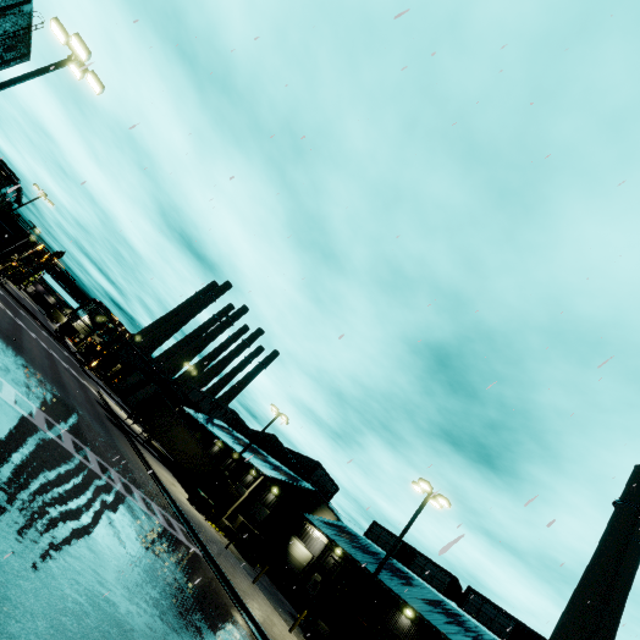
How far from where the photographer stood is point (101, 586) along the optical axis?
8132 mm

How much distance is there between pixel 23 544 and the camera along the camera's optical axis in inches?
284

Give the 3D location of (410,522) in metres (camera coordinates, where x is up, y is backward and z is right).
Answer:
(-10.93, -19.98, 4.95)

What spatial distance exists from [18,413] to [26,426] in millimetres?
982

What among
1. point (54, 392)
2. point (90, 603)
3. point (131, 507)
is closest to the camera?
point (90, 603)

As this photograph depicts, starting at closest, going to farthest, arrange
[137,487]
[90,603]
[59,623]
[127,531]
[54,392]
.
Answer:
[59,623], [90,603], [127,531], [137,487], [54,392]

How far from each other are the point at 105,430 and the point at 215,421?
26274mm

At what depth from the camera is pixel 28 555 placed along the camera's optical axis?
702cm

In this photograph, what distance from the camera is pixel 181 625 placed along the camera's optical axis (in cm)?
964

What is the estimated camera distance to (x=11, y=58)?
34336 mm

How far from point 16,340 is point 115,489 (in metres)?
19.3

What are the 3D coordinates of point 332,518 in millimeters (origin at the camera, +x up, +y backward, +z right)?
(-20566, -38782, 1440)

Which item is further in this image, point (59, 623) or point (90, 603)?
point (90, 603)

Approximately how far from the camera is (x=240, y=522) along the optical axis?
31689mm

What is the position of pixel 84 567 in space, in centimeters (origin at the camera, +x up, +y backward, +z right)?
(-531, -828, -498)

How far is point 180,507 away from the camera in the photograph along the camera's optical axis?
77.0 ft

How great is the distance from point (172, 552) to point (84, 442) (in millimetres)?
7347

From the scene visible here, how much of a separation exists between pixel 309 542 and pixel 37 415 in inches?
1180

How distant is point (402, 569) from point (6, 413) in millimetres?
32092

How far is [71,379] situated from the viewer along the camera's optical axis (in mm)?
37286

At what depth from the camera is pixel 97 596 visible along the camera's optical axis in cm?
764

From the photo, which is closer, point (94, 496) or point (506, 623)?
point (94, 496)

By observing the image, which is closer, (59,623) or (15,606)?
(15,606)
